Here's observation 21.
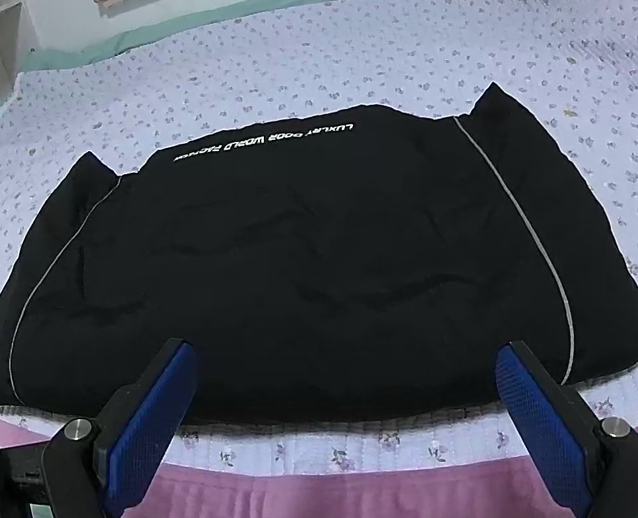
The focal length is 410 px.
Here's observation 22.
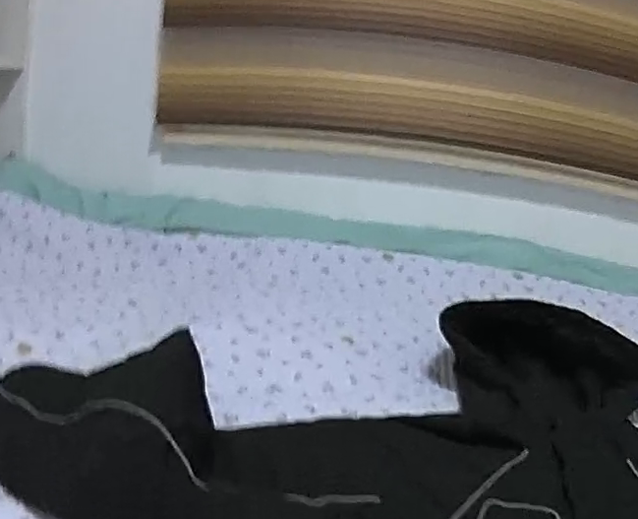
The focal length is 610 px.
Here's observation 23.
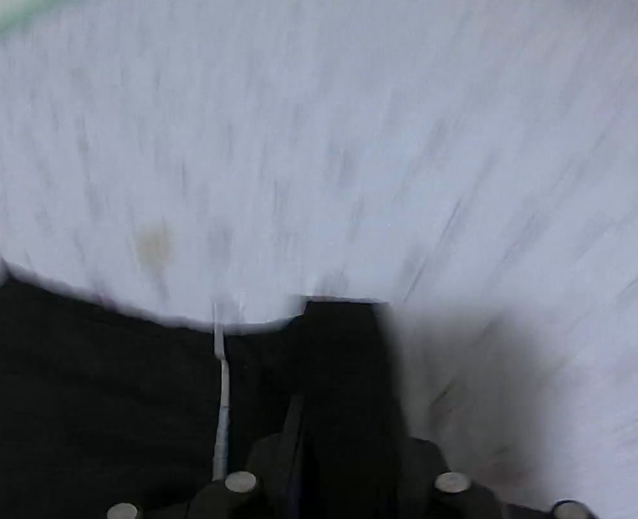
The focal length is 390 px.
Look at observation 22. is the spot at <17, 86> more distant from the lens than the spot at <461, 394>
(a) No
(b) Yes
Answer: (b)
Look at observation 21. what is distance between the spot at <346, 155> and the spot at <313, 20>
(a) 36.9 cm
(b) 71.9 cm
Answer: (b)
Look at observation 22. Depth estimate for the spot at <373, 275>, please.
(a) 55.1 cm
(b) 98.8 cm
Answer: (b)
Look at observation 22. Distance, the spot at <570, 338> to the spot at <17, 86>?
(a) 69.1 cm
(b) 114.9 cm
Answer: (b)
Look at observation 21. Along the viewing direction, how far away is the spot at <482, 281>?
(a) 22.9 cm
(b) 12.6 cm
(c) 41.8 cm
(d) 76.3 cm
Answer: (a)
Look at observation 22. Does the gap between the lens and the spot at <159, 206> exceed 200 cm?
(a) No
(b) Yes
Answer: (a)
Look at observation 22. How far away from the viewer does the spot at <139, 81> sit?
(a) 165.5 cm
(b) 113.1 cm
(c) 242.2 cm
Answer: (b)
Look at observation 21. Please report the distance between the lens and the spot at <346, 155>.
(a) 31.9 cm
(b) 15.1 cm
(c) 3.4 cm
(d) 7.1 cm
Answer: (a)
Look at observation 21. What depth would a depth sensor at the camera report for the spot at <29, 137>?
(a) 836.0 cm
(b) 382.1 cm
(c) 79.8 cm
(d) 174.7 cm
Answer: (c)
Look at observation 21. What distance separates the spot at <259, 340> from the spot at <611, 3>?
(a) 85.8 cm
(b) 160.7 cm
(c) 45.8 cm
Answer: (a)
